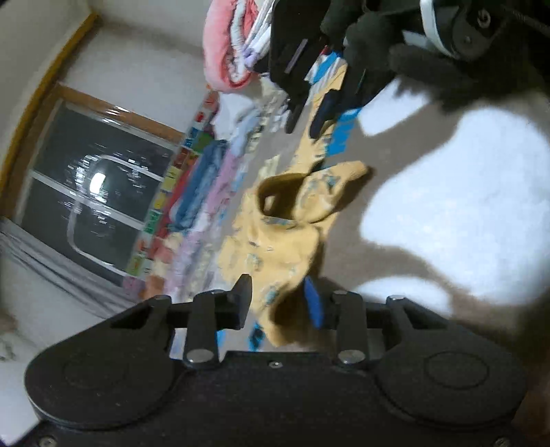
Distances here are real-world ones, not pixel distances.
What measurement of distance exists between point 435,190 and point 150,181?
1.923 metres

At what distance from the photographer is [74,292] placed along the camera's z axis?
1.389 meters

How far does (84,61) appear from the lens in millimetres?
1439

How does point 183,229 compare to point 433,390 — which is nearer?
point 433,390

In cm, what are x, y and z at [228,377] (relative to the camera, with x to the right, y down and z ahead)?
(-1.2, 3.8, 5.5)

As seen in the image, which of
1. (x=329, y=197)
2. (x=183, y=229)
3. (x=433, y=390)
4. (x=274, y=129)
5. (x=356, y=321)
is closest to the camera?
(x=433, y=390)

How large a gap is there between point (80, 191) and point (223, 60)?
1527mm

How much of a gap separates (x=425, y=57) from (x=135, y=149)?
2.023m

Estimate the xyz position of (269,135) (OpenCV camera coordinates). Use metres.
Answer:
(-0.018, -0.206, 0.591)

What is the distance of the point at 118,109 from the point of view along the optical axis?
5.237ft

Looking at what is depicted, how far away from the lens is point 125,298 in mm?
1605

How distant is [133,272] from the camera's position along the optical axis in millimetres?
1655

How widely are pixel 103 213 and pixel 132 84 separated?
3.460 feet

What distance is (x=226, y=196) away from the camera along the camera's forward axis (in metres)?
0.984

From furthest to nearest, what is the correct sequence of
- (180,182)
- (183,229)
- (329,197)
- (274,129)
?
(180,182)
(183,229)
(274,129)
(329,197)

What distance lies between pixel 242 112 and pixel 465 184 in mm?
1389

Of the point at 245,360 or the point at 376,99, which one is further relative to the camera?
the point at 376,99

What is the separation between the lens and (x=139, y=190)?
1.697m

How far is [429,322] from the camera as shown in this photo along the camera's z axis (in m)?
0.072

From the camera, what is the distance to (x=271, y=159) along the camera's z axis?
448 mm

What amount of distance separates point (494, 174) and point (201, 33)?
82.84 inches

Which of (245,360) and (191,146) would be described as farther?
(191,146)

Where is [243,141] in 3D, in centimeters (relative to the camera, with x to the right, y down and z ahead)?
(-16.0, -38.4, 117.2)
